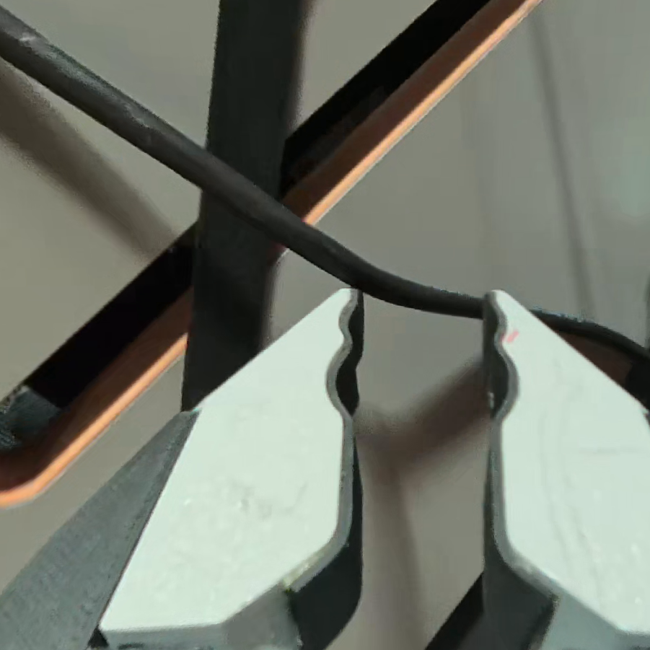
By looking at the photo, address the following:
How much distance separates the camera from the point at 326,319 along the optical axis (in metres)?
0.120

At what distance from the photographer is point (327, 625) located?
0.074 m

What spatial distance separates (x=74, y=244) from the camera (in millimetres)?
137

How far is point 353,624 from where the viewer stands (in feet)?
0.656

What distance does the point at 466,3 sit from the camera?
176mm

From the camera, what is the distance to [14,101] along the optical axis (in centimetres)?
12.7

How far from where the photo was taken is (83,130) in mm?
133

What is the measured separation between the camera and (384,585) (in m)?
0.203

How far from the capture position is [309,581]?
6.8 cm

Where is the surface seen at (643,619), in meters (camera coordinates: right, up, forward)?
(0.036, -0.033, 0.057)
